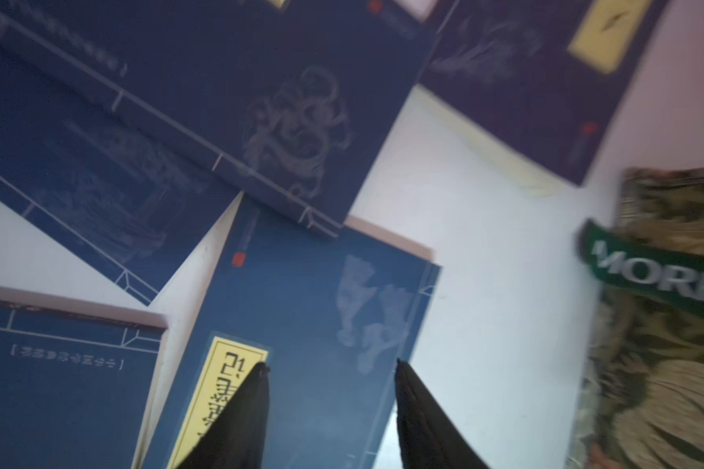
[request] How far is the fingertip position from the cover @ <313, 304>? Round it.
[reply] The gap is 6 centimeters.
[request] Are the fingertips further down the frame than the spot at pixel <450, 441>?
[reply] No.
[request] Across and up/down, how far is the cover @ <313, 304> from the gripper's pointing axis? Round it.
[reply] Shift 1 centimeter left and 2 centimeters down.
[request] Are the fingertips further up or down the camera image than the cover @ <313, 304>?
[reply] In the camera image, the fingertips appear further down.
